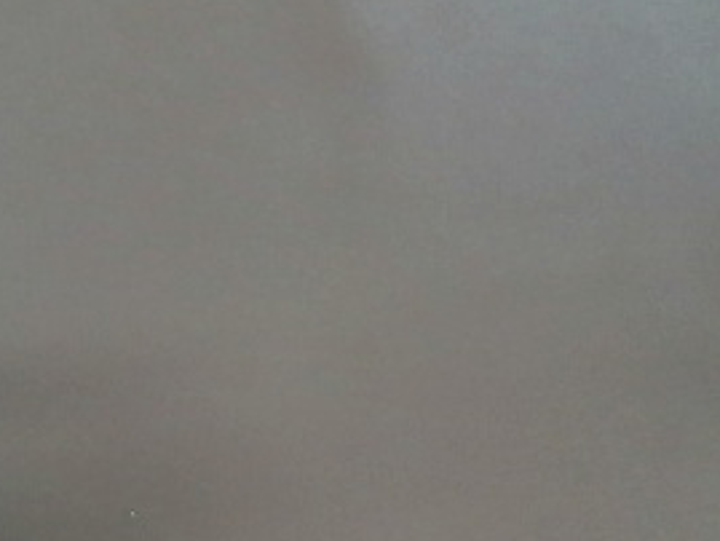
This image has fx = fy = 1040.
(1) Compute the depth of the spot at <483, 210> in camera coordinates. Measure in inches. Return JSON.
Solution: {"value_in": 22.3}
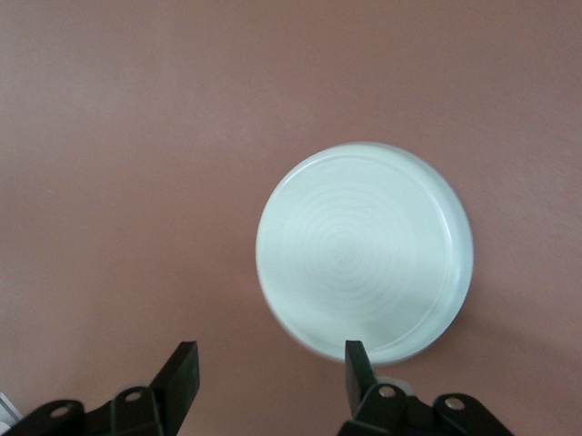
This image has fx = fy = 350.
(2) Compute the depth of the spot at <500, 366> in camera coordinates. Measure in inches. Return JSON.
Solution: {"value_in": 9.4}
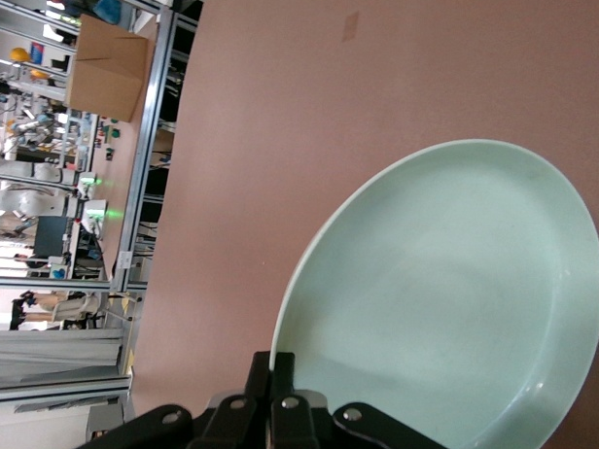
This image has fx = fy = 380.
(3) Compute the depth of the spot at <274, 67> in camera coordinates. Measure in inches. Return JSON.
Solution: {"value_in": 21.8}
